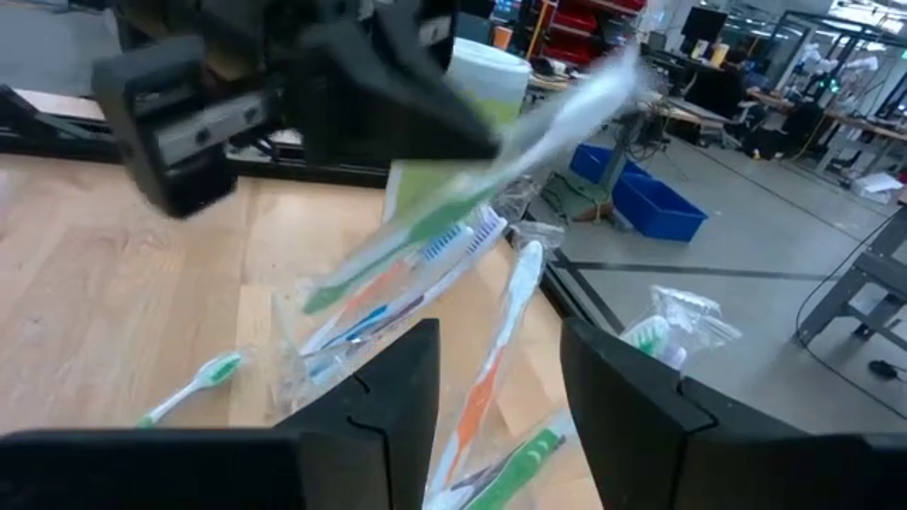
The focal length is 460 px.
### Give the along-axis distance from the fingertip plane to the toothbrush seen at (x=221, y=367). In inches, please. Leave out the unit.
6.4

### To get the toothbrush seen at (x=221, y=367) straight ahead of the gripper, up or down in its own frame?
down

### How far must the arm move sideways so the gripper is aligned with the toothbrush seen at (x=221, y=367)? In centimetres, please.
16.7 left

